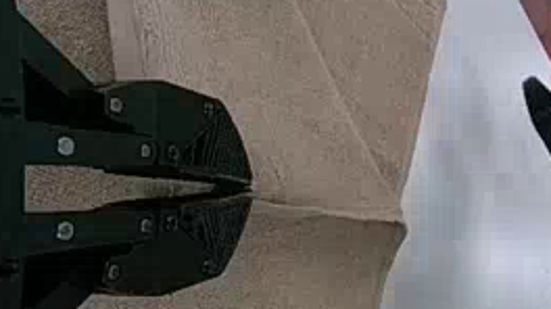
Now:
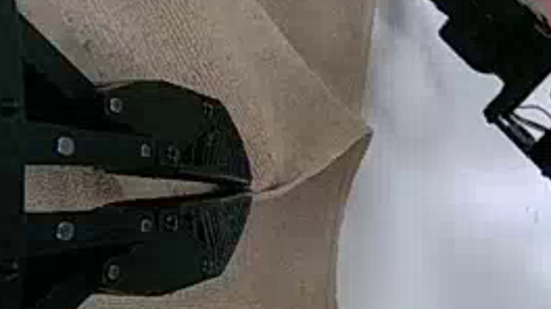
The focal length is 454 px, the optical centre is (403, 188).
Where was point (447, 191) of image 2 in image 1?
[478, 248]
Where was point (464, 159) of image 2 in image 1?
[494, 220]
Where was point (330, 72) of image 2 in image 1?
[388, 134]
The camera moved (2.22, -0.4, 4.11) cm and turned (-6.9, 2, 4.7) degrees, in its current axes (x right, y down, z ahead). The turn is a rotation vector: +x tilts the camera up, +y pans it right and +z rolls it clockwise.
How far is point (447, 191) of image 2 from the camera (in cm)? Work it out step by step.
In image 1: (478, 248)
Lens distortion: small
Corrected for the turn = (478, 248) rotated by (6.9, -2, -4.7) degrees = (464, 187)
Shift in x = 464 − 447 = 17 px
Pixels from centre = 464 − 403 = 61 px
Depth = (focal length × move right − pixels from centre × move ahead) ÷ shift = (454 × 2.22 − 61 × 4.11) ÷ 17 = (1007.88 − 250.71) ÷ 17 = 757.17 ÷ 17 = 44.5 cm
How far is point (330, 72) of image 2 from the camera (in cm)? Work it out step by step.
In image 1: (388, 134)
Lens distortion: small
Corrected for the turn = (388, 134) rotated by (6.9, -2, -4.7) degrees = (365, 79)
Shift in x = 365 − 330 = 35 px
Pixels from centre = 365 − 403 = -38 px
Depth = (focal length × move right − pixels from centre × move ahead) ÷ shift = (454 × 2.22 − (-38) × 4.11) ÷ 35 = (1007.88 − (-156.18)) ÷ 35 = 1164.06 ÷ 35 = 33.3 cm
